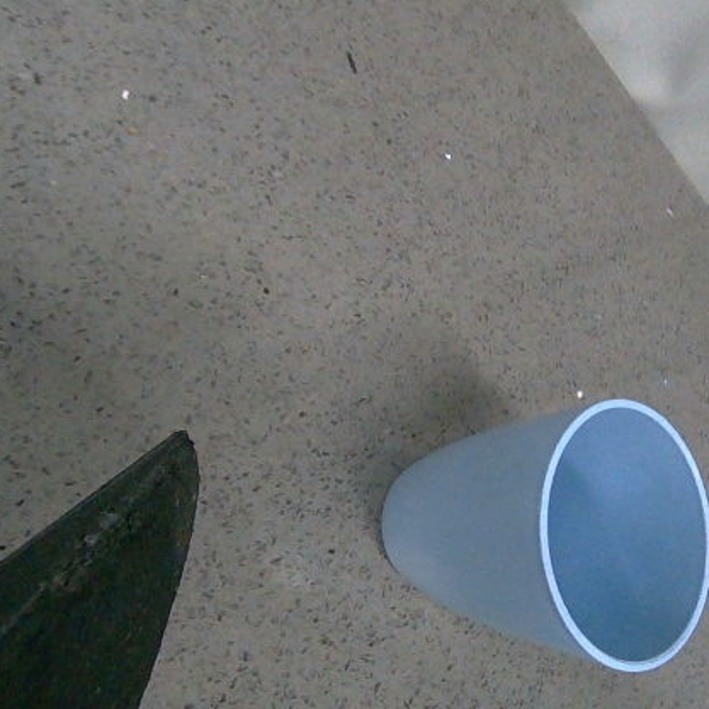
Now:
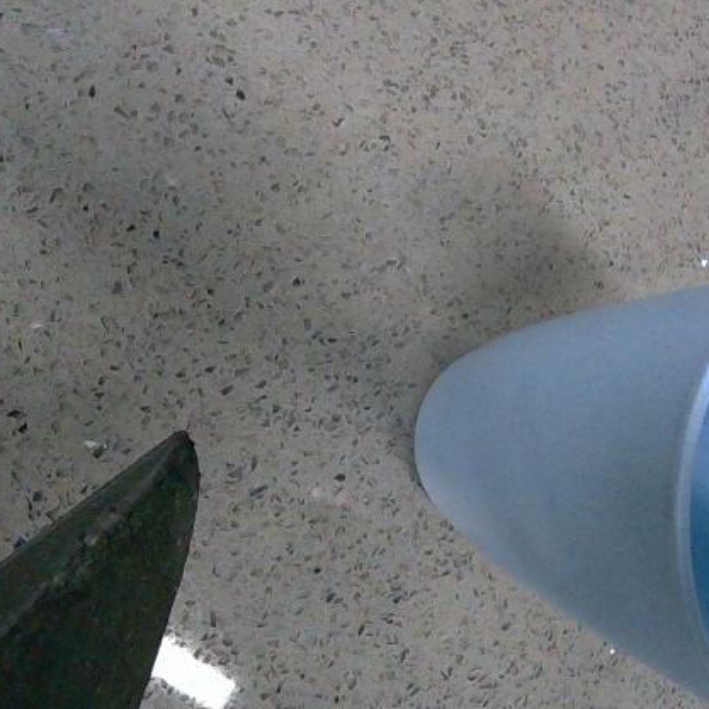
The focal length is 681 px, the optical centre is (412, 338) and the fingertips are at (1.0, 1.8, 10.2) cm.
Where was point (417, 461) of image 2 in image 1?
[384, 539]
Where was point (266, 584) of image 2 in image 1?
[281, 629]
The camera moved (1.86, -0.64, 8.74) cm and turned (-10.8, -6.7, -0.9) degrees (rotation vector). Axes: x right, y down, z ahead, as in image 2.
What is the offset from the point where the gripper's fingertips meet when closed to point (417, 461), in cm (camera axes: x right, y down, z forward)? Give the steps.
Match in image 1: (384, 539)
Lens distortion: small
With the camera's turn undone = (384, 539) rotated by (10.8, 6.7, 0.9) degrees = (461, 406)
Shift in y = 406 - 461 = -55 px
Pixels from centre = 406 - 338 = 68 px
Depth = (focal length · move down - pixels from centre · move ahead) / shift = (681 · (-0.64) - 68 · 8.74) / (-55) = (-435.84 - 594.32) / (-55) = -1030.16 / (-55) = 18.7 cm
Right of the camera = (x - centre x) · depth / focal length = (417 - 412) · 18.7 / 681 = 0.1 cm
Down from the camera = (y - centre y) · depth / focal length = (461 - 338) · 18.7 / 681 = 3.4 cm
From the fingertips = (right, down, depth) - fingertips = (0.1, 3.4, 18.7) - (1.0, 1.8, 10.2) = (-0.9, 1.6, 8.5) cm
Would the fingertips close on that exact spot? no
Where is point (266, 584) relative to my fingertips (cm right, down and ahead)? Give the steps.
Match in image 1: (281, 629)
Lens distortion: small
With the camera's turn undone = (281, 629) rotated by (10.8, 6.7, 0.9) degrees = (364, 482)
Shift in y = 482 - 584 = -102 px
Pixels from centre = 482 - 338 = 144 px
Depth = (focal length · move down - pixels from centre · move ahead) / shift = (681 · (-0.64) - 144 · 8.74) / (-102) = (-435.84 - 1258.56) / (-102) = -1694.4 / (-102) = 16.6 cm
Right of the camera = (x - centre x) · depth / focal length = (266 - 412) · 16.6 / 681 = -3.6 cm
Down from the camera = (y - centre y) · depth / focal length = (584 - 338) · 16.6 / 681 = 6.0 cm
From the fingertips = (right, down, depth) - fingertips = (-3.6, 6.0, 16.6) - (1.0, 1.8, 10.2) = (-4.6, 4.2, 6.4) cm
Would the fingertips close on that exact spot? no
